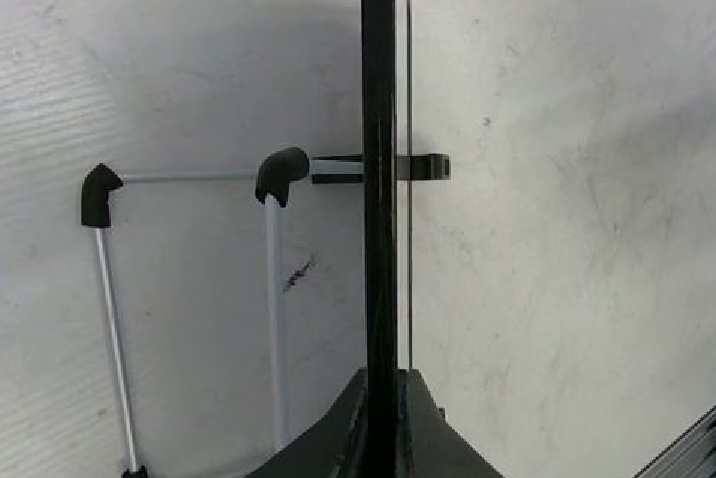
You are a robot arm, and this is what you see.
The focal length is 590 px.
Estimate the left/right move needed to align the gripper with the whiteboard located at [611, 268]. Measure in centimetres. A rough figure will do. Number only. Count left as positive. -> -15
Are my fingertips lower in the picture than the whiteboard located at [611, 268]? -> yes
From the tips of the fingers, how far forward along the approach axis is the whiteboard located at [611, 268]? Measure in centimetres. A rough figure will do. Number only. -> 22
